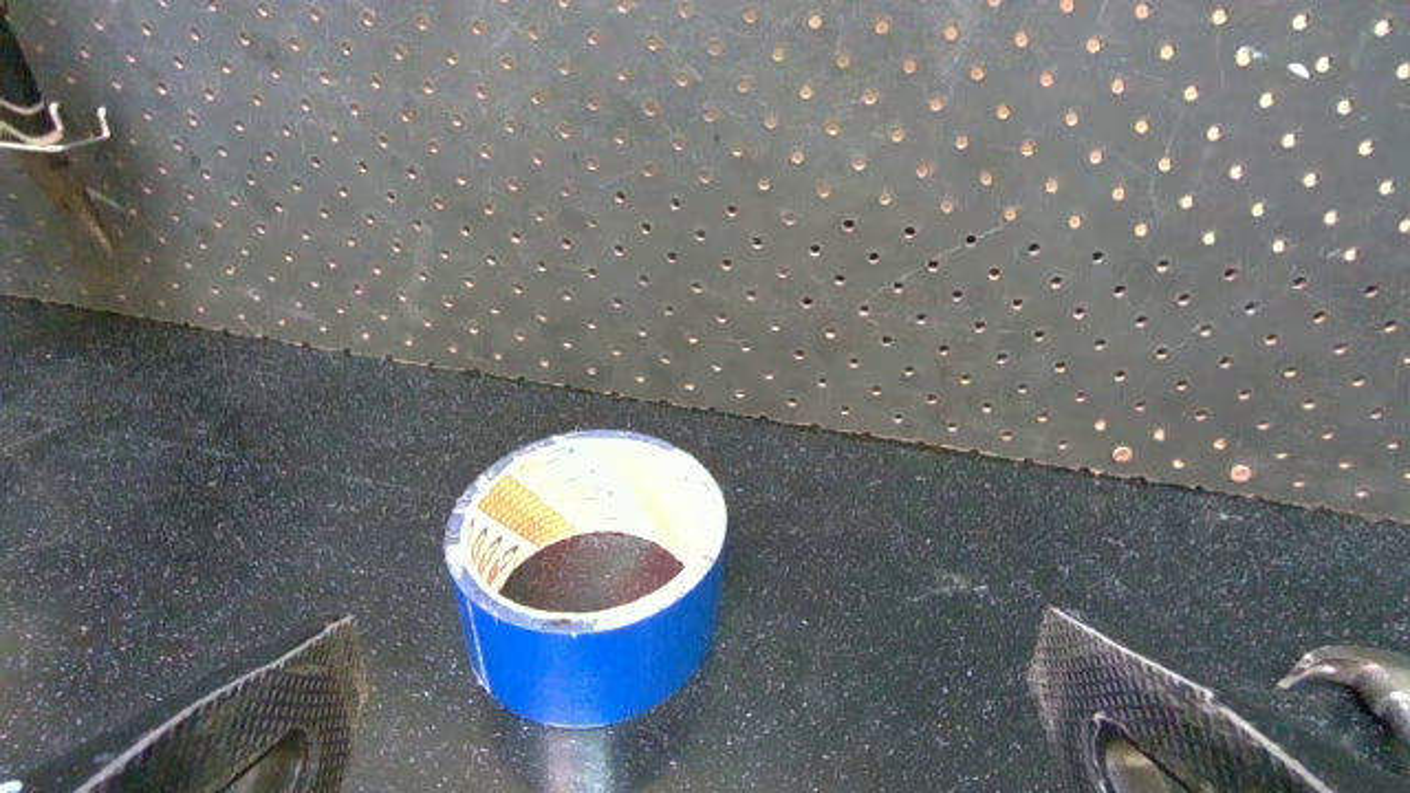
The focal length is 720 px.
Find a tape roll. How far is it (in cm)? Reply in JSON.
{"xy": [589, 646], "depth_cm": 20.3}
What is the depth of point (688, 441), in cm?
34.5
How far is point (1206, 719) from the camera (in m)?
0.069
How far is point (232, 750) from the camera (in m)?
0.070
